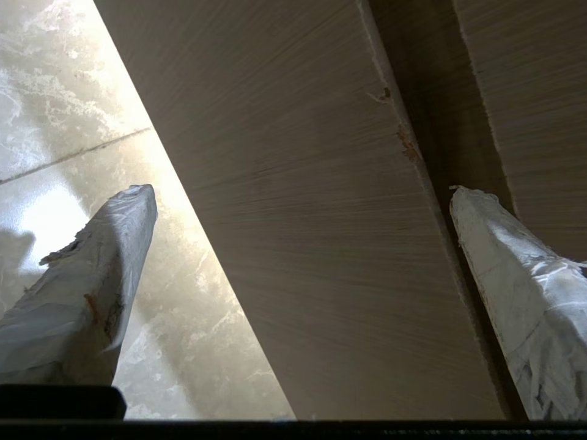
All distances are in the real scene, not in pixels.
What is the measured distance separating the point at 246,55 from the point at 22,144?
0.356m

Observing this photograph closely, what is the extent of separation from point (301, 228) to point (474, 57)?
133 millimetres

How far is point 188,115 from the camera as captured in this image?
265 mm

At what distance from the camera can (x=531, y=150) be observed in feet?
0.416

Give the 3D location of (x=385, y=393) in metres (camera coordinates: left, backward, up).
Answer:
(-0.062, -0.262, -0.117)

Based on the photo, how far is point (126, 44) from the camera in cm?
28.3

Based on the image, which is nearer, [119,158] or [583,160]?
[583,160]

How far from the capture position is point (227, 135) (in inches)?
9.51

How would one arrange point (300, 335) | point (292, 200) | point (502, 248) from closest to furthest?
point (502, 248), point (292, 200), point (300, 335)

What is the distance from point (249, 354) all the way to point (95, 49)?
45.7cm

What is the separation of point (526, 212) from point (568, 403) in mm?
77

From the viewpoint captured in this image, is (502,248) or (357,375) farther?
(357,375)

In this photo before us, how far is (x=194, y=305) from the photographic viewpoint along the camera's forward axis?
522mm

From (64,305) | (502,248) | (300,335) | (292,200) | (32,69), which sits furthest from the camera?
(32,69)

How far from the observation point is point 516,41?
0.115 metres

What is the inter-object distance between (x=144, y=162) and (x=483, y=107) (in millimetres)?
439

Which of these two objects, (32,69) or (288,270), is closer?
(288,270)

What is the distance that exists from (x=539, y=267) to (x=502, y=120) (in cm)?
6.1

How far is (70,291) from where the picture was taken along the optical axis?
74 mm

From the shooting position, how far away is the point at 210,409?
0.536 m

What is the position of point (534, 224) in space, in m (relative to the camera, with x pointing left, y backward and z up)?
(-0.084, -0.137, -0.002)

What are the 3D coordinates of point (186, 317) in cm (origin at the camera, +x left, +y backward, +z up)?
(14.2, -51.7, -13.2)

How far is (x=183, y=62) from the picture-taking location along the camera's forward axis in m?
0.237
